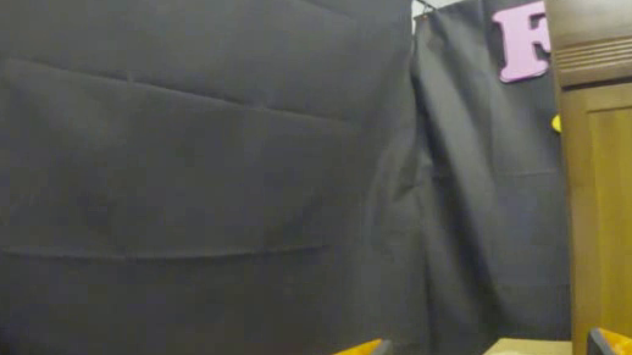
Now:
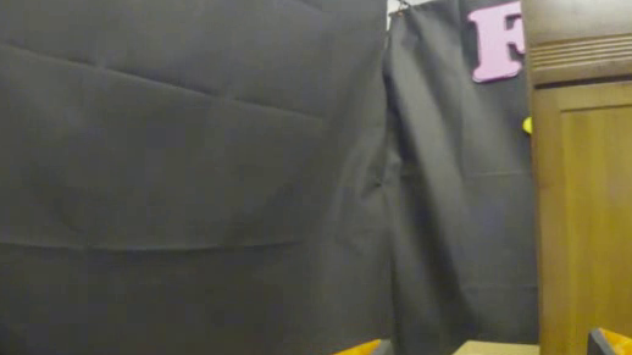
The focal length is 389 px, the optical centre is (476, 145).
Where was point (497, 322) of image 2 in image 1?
[530, 320]
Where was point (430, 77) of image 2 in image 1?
[457, 79]
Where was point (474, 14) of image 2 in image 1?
[498, 14]
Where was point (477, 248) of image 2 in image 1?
[511, 248]
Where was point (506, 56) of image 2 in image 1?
[532, 56]
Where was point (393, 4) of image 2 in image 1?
[417, 7]
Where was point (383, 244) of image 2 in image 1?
[417, 246]
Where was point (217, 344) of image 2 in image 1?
[252, 347]
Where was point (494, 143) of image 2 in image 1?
[524, 142]
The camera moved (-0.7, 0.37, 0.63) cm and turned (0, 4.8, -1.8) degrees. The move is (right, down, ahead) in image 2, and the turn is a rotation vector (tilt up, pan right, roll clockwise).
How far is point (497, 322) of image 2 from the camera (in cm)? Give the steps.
In image 1: (530, 320)
Lens distortion: too large to triangulate
Depth by eye ≈ 135.3 cm
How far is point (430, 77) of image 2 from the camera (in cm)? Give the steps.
In image 1: (457, 79)
Lens distortion: too large to triangulate
Depth by eye ≈ 163.1 cm
